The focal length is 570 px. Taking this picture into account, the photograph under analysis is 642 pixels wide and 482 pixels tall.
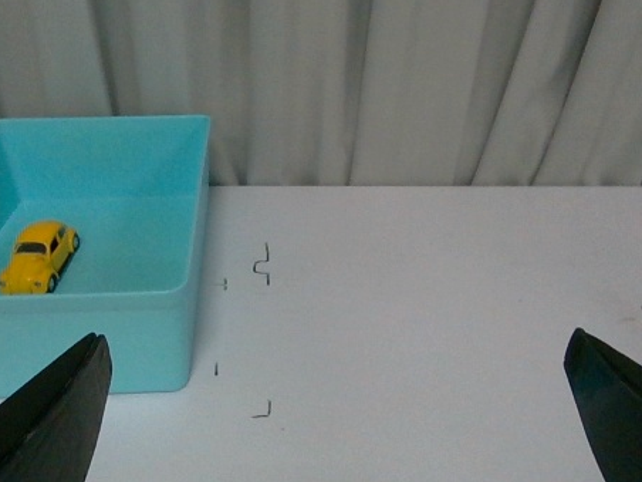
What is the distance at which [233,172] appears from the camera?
0.606 metres

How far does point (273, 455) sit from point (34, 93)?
41.3cm

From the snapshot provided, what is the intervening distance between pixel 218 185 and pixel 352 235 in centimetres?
16.1

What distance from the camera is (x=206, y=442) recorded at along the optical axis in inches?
15.09

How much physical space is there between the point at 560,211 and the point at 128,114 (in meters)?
0.509

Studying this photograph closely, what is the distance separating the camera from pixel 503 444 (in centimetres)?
40.4

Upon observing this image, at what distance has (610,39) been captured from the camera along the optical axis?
564 mm

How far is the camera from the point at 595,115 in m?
0.610

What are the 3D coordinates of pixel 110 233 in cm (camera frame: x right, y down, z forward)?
(-21.9, -0.7, 57.4)

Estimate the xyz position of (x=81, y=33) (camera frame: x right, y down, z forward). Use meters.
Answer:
(-0.231, -0.200, 0.522)

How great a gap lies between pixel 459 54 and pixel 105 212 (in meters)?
0.399

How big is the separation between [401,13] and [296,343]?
0.326m

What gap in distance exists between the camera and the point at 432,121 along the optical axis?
0.597m

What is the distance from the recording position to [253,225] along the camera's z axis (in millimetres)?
645

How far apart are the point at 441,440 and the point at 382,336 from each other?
10.7 cm

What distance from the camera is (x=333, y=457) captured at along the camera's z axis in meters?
0.384

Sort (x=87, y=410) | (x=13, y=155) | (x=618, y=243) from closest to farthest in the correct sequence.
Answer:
(x=87, y=410) < (x=13, y=155) < (x=618, y=243)

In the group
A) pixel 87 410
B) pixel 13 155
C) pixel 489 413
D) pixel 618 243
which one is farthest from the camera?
pixel 618 243

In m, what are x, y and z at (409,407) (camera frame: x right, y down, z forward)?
(0.064, 0.121, 0.424)

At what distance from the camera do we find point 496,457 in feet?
1.295

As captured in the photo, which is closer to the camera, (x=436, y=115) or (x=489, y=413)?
(x=489, y=413)

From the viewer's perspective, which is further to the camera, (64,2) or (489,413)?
(64,2)
